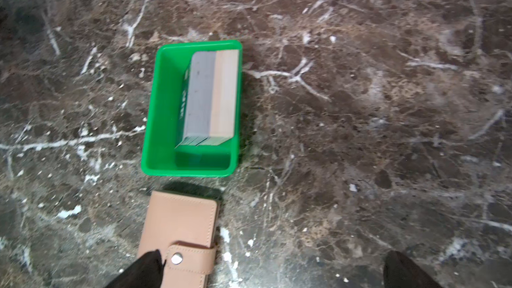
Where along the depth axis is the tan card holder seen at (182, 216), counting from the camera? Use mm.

226 mm

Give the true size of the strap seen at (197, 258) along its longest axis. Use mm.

46 mm

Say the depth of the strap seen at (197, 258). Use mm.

214 mm

